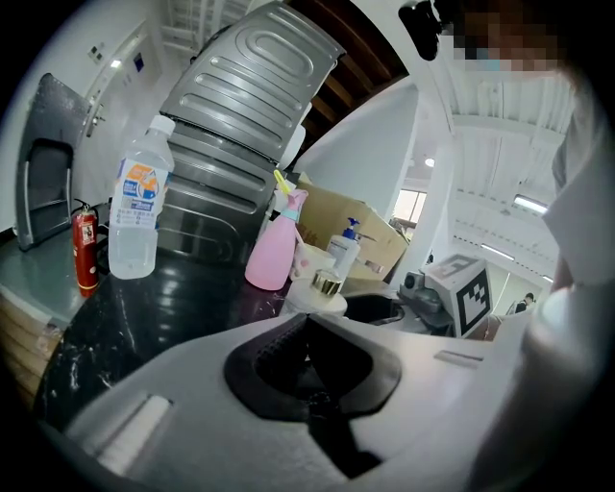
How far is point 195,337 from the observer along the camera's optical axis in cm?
10.8

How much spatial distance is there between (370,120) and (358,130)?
169 mm

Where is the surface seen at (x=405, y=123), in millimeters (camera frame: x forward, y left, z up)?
(917, -876, 1074)

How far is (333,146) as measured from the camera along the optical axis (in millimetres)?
1613

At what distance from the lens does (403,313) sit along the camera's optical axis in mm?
132

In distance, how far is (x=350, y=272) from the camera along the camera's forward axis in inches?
22.28

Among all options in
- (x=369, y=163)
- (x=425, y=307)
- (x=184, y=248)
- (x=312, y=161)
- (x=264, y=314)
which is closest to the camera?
(x=425, y=307)

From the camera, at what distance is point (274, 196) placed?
63.5 cm

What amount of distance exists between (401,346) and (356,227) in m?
0.48

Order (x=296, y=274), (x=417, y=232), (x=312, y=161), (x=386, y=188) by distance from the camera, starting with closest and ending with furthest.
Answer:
(x=296, y=274) → (x=386, y=188) → (x=417, y=232) → (x=312, y=161)

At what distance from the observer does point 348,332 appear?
0.240 feet

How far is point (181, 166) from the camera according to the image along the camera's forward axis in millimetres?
343

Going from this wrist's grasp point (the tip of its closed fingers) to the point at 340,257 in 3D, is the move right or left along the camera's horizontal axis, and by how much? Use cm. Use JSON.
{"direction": "right", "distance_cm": 7.9}

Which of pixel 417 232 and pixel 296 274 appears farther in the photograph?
pixel 417 232

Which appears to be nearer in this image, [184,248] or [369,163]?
[184,248]

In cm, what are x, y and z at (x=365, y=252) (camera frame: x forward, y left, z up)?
(56.3, -23.5, -3.5)

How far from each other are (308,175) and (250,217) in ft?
5.33

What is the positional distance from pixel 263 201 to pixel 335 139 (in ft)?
5.50

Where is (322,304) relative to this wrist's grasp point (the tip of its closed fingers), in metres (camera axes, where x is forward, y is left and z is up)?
(0.026, -0.007, -0.006)

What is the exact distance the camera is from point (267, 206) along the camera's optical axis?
0.56 metres

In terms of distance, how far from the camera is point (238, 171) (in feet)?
1.49

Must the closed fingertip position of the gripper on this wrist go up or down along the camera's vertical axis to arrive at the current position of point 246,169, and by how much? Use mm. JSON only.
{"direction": "up", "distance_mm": 319}

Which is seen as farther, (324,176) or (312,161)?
(312,161)

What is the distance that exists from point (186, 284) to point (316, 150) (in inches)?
88.84

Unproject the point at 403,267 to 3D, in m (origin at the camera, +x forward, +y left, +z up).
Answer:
(1.539, -1.141, -0.286)

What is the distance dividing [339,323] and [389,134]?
1.61m

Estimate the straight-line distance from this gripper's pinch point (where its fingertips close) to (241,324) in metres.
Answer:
0.11
